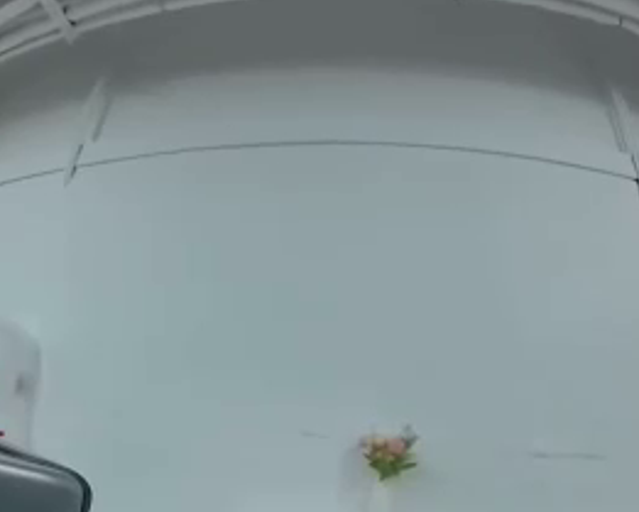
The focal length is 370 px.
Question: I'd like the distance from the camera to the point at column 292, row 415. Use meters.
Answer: 1.014

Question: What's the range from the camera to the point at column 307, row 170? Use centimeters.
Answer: 136.7

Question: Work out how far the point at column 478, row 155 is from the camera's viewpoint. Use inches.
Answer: 52.3

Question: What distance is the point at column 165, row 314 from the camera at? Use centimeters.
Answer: 119.2

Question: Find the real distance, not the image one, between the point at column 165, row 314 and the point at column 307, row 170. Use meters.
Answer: 0.716

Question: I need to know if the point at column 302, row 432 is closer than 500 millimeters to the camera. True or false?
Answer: False.

